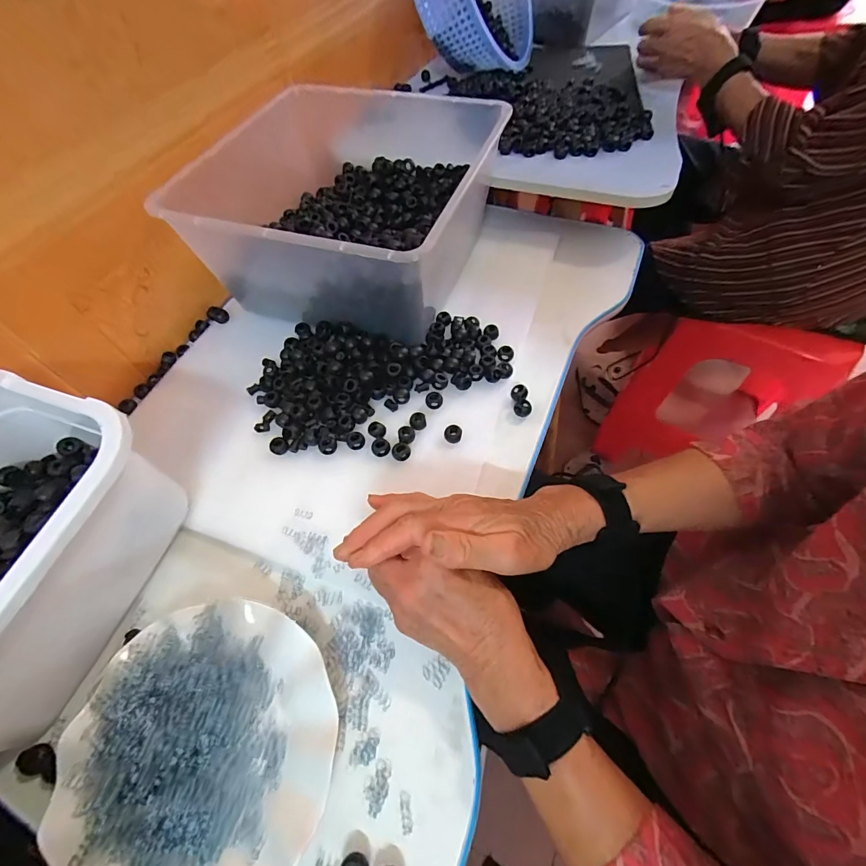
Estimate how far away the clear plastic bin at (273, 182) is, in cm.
49.5
